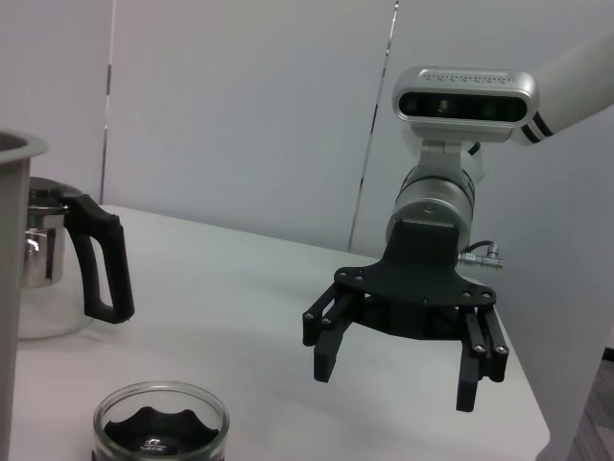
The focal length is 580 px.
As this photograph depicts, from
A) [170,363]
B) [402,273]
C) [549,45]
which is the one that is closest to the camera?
[402,273]

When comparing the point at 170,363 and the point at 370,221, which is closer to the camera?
the point at 170,363

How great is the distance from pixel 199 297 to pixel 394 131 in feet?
1.313

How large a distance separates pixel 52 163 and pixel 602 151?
0.770 metres

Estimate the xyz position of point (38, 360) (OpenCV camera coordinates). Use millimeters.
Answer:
(-206, 99, 465)

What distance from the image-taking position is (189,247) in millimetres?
777

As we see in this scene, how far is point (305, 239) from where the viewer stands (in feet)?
2.951

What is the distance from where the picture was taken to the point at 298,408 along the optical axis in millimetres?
456

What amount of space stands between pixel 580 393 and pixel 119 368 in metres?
0.739

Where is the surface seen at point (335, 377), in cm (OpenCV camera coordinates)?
(3.0, 12.5, 51.0)

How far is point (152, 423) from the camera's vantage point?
36.4cm

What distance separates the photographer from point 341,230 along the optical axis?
2.928 ft

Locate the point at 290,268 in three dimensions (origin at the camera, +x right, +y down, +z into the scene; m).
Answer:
(-0.014, 0.044, 0.761)

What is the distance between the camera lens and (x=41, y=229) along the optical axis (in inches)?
18.68

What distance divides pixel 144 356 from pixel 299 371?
0.133 m

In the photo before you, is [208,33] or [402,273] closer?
[402,273]

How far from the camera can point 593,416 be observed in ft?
5.472

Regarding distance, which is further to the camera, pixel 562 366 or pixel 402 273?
pixel 562 366

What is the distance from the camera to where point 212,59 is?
85.2 centimetres

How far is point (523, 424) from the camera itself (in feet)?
1.610

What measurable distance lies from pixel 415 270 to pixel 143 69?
63.5 centimetres

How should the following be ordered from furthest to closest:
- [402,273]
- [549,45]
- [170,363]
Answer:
[549,45] → [170,363] → [402,273]

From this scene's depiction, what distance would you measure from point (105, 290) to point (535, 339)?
65.1cm
